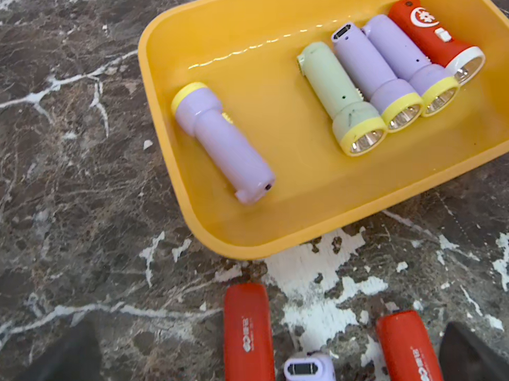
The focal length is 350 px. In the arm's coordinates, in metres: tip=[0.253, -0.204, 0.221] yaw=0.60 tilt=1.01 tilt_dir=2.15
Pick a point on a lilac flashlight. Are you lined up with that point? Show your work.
Lilac flashlight: pixel (197, 108)
Going straight down, the gripper lands at: (258, 354)
Offset right in the image ≈ -0.061 m
Offset up in the image ≈ 0.189 m
Image right, in the arm's axes = (cos(yaw), sin(yaw)) = (cos(0.60), sin(0.60)) = (0.825, 0.565)
Image up, in the arm's axes = (-sin(yaw), cos(yaw)) = (-0.565, 0.825)
Move = offset right × image right + offset up × image up = -0.061 × (0.825, 0.565) + 0.189 × (-0.565, 0.825) = (-0.157, 0.121) m
New position = tip + move = (0.253, -0.204) + (-0.157, 0.121) = (0.096, -0.083) m
Distance to move = √((-0.157)² + 0.121²) = 0.198 m
Lined up (within 0.02 m)? 0.198 ≥ 0.02, so no
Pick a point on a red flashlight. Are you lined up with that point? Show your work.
Red flashlight: pixel (416, 375)
Going straight down, the gripper lands at: (258, 354)
Offset right in the image ≈ 0.108 m
Offset up in the image ≈ -0.012 m
Image right, in the arm's axes = (cos(yaw), sin(yaw)) = (cos(0.60), sin(0.60)) = (0.825, 0.565)
Image up, in the arm's axes = (-sin(yaw), cos(yaw)) = (-0.565, 0.825)
Move = offset right × image right + offset up × image up = 0.108 × (0.825, 0.565) + (-0.012) × (-0.565, 0.825) = (0.096, 0.051) m
New position = tip + move = (0.253, -0.204) + (0.096, 0.051) = (0.349, -0.153) m
Distance to move = √(0.096² + 0.051²) = 0.109 m
Lined up (within 0.02 m)? 0.109 ≥ 0.02, so no
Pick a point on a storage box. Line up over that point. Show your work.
Storage box: pixel (228, 41)
Going straight down, the gripper lands at: (258, 354)
Offset right in the image ≈ -0.038 m
Offset up in the image ≈ 0.288 m
Image right, in the arm's axes = (cos(yaw), sin(yaw)) = (cos(0.60), sin(0.60)) = (0.825, 0.565)
Image up, in the arm's axes = (-sin(yaw), cos(yaw)) = (-0.565, 0.825)
Move = offset right × image right + offset up × image up = -0.038 × (0.825, 0.565) + 0.288 × (-0.565, 0.825) = (-0.194, 0.216) m
New position = tip + move = (0.253, -0.204) + (-0.194, 0.216) = (0.059, 0.012) m
Distance to move = √((-0.194)² + 0.216²) = 0.290 m
Already lined up (within 0.02 m)? 0.290 ≥ 0.02, so no
